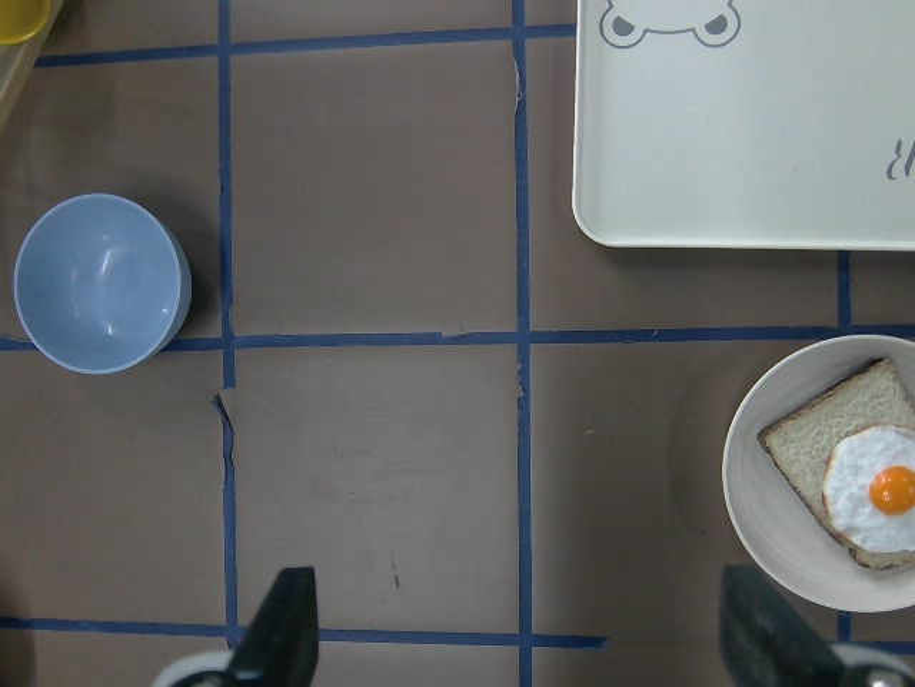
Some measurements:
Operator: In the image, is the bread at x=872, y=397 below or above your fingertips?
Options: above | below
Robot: above
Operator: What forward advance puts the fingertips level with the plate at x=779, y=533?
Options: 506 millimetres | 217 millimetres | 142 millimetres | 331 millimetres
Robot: 331 millimetres
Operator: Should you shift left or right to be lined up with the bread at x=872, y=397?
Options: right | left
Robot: right
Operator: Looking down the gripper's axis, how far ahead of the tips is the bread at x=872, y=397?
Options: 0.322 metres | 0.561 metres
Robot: 0.322 metres
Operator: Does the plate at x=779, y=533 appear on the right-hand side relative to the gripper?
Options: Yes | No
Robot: Yes
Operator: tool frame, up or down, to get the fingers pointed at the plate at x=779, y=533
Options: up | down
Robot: down
